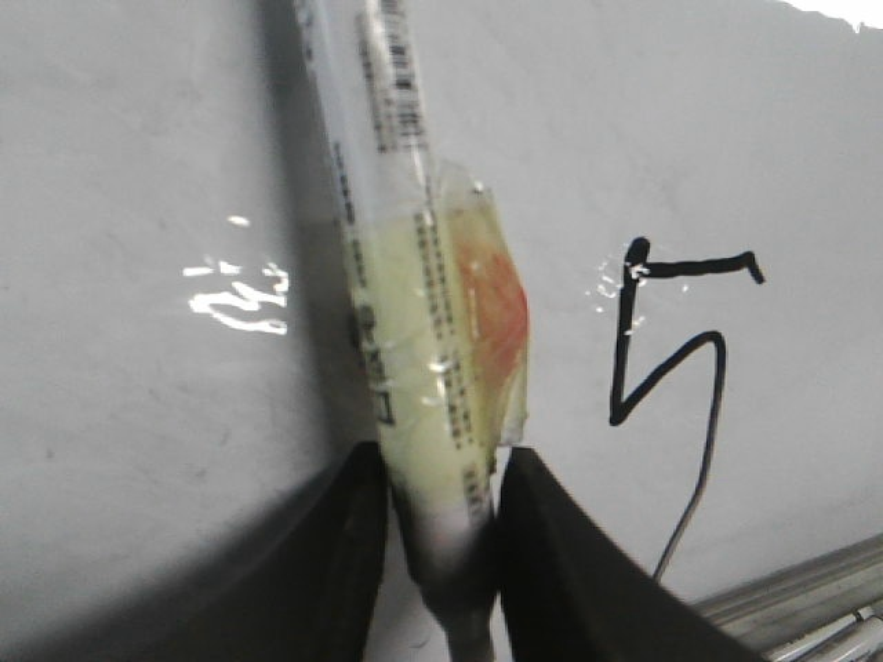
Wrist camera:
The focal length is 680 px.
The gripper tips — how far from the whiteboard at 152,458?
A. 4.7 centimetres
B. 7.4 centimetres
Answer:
A
